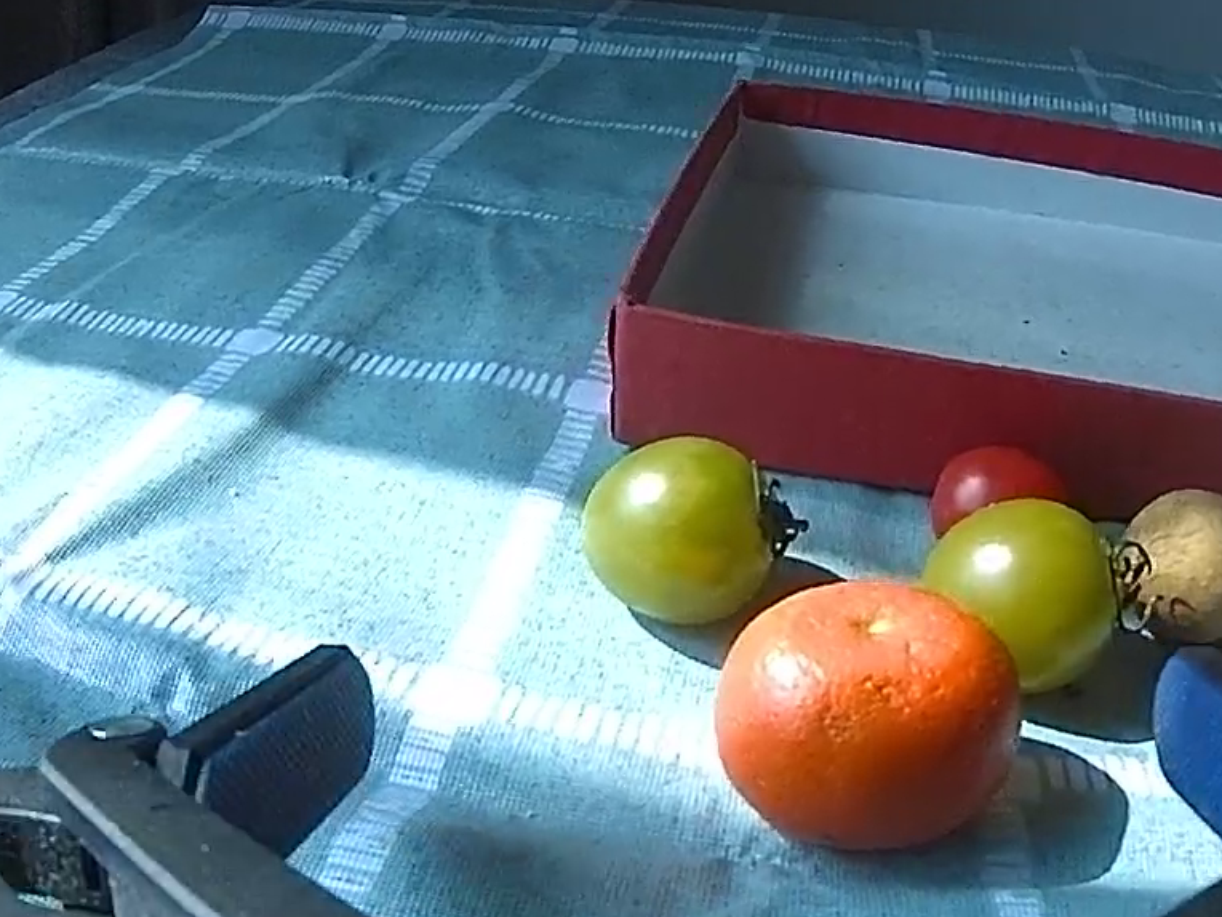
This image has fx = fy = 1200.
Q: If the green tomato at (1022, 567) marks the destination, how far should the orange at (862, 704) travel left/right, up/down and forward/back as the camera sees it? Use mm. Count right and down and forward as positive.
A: +30, -12, +40
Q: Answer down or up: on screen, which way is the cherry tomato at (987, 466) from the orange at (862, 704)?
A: up
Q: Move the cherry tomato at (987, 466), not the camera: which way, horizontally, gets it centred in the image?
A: left
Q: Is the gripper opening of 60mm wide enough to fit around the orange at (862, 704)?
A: yes
